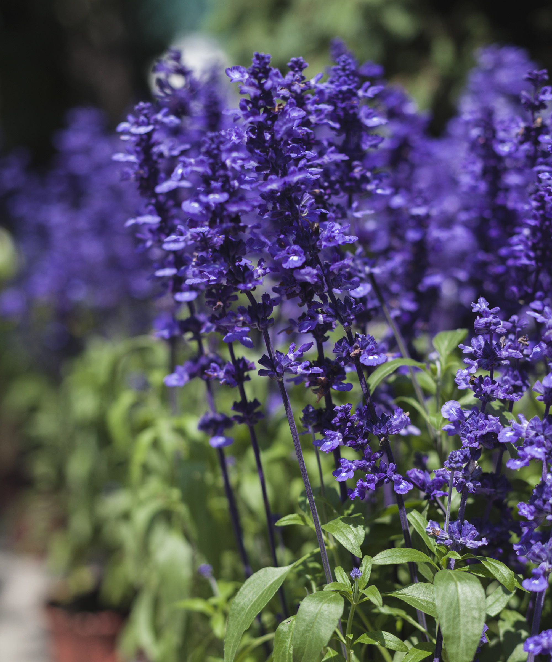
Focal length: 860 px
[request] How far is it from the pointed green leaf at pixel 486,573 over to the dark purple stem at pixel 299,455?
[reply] 102 millimeters
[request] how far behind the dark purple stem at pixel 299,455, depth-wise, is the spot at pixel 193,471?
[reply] 141 millimeters
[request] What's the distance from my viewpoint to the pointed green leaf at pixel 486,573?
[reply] 399 millimeters
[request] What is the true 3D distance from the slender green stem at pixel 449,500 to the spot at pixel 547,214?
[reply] 156 millimeters
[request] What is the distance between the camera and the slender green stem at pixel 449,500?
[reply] 405 millimeters
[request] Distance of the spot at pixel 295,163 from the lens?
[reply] 410 millimeters
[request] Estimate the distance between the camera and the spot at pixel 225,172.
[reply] 421 millimeters
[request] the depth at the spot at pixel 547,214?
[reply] 444 millimeters
